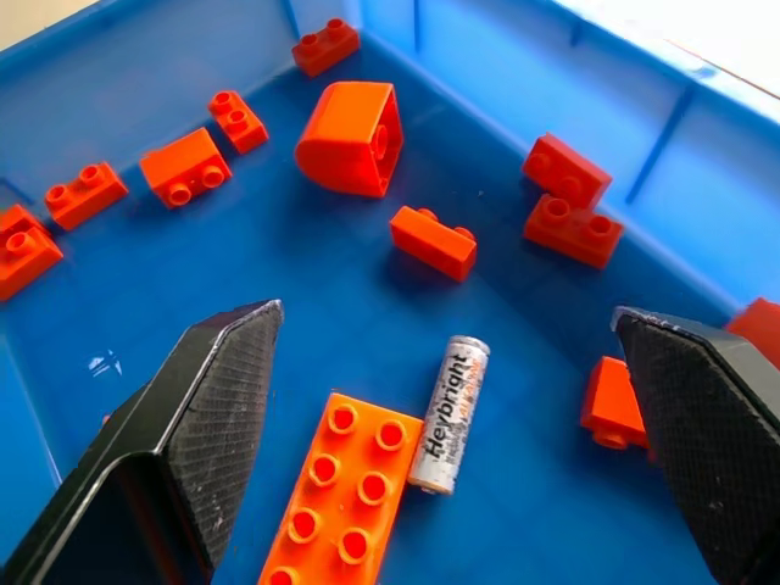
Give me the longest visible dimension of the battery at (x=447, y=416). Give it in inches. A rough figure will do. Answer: 2
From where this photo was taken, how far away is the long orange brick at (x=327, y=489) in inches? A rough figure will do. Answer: 5
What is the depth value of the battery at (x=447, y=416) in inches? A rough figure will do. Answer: 6
